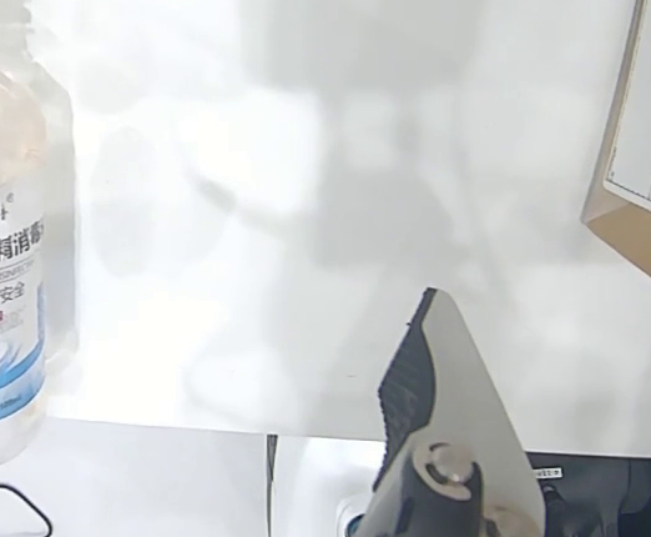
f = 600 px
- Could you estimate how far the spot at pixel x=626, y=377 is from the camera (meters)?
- 0.272 meters.
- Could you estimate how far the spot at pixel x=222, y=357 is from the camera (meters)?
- 0.255 meters.
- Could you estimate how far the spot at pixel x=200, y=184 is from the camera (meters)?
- 0.221 meters.
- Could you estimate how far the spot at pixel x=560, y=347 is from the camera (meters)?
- 0.265 meters.
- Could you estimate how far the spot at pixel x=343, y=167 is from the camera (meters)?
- 0.225 meters.
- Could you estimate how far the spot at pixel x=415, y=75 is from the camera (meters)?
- 0.214 meters.
